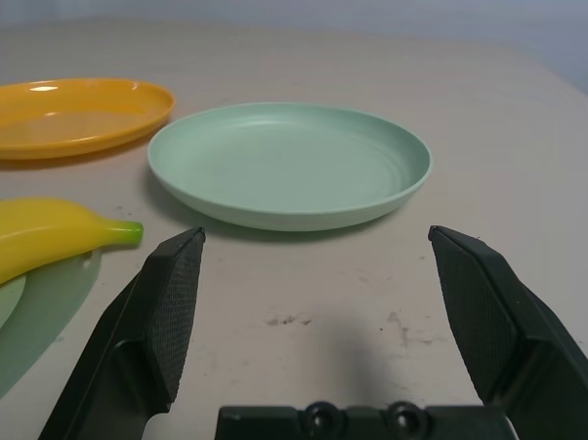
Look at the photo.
Please tell me the depth of the mint plate seen at [288, 161] as seen from the camera. Tell me briefly.
Somewhere near 272 mm.
Between the mint plate seen at [288, 161] and the banana seen at [38, 236], what's the distance? Tell me briefly.
About 161 mm.
Under 300 mm from the camera, the banana seen at [38, 236]?
yes
What distance separates point [373, 166] from the camera? Tell me briefly.
Somewhere near 271 mm.
Which of the two, point [472, 270] or point [70, 133], is further from the camera? Tell me briefly.
The more distant is point [70, 133].
I'm checking: point [234, 154] further than 700 mm from the camera?
no
